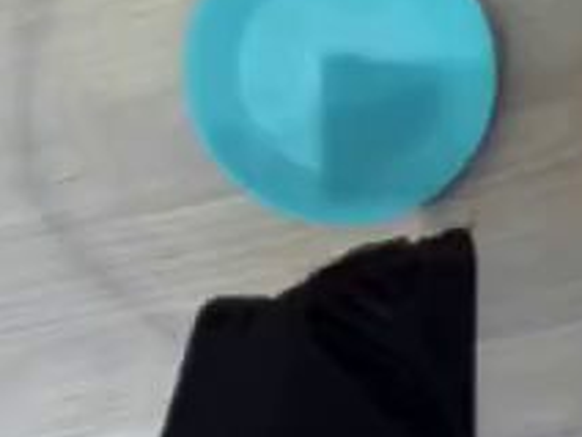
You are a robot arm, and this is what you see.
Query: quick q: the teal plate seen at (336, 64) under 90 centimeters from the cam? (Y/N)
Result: Y.
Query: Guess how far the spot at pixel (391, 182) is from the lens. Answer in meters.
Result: Roughly 0.382 meters.
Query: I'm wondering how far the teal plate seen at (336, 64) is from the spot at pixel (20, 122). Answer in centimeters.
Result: Roughly 12.0 centimeters.
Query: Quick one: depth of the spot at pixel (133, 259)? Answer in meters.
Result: Roughly 0.407 meters.
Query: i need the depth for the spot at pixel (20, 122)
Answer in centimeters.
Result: Roughly 39.8 centimeters.
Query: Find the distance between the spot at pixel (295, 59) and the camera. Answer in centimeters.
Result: Roughly 37.6 centimeters.
